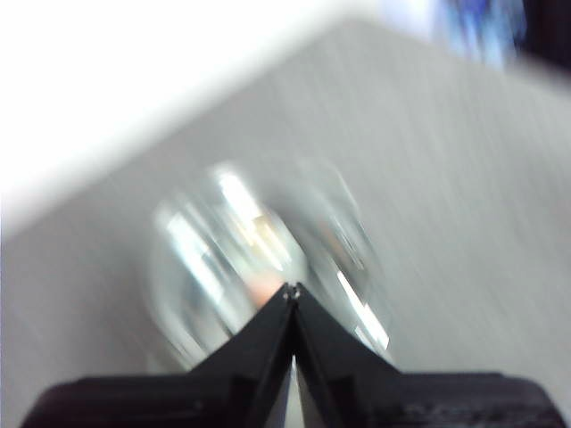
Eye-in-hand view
In camera coordinates, the point at (150, 167) has a depth of 670 millimeters.
The photo places the point at (29, 248) at a depth of 602 millimeters.
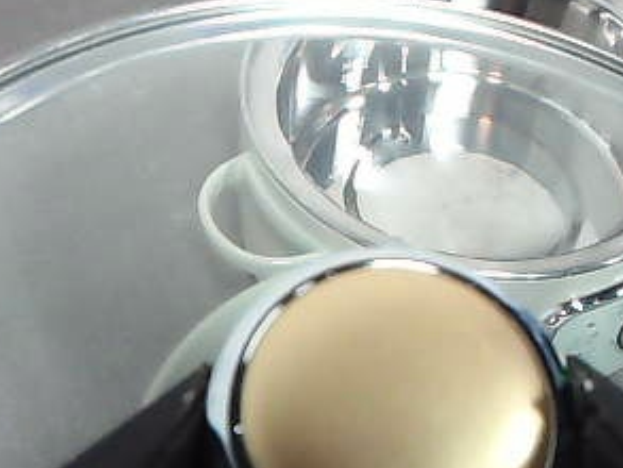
In camera coordinates, the point at (224, 432) has a depth of 111 millimeters.
The photo places the point at (302, 430) at a depth of 106 millimeters.
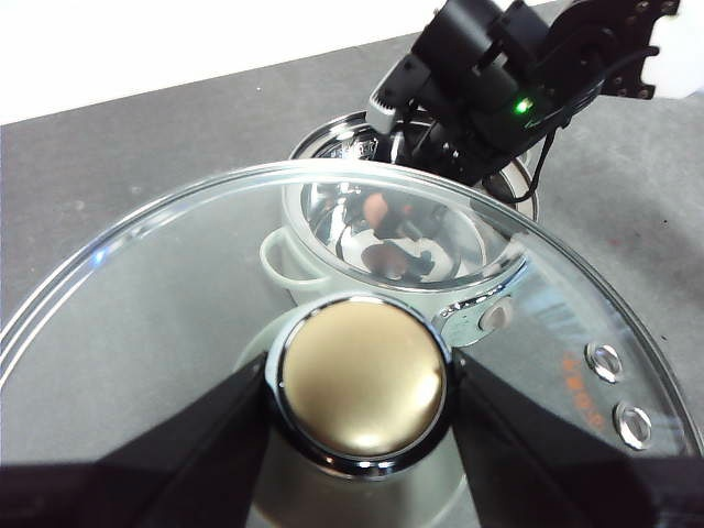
In camera coordinates, the lid at (166, 298) has a depth of 505 millimeters.
The photo places the point at (252, 153) at a depth of 693 millimeters.
